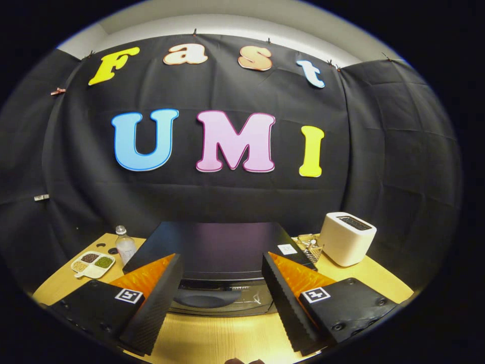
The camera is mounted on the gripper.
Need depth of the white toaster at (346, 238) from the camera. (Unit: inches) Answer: 17.4 in
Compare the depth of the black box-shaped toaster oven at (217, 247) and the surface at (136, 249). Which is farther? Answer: The surface at (136, 249)
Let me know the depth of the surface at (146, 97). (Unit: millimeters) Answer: 601 mm
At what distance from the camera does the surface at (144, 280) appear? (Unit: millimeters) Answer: 77 mm
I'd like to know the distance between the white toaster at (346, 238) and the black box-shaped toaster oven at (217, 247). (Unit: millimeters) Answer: 431 mm
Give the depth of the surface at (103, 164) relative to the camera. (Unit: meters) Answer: 0.575 m
